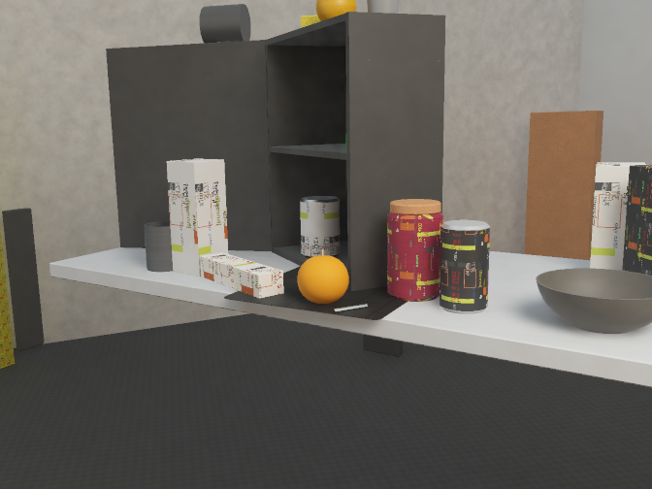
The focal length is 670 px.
range the box seen at 196,211 to the jar seen at 414,249: 0.4 metres.
range point 338,253 to the can seen at 464,266: 0.4 metres.
range point 270,239 to point 431,124: 0.4 metres.
range point 211,110 to point 578,465: 1.6 metres.
range point 581,452 to point 407,243: 1.5 metres.
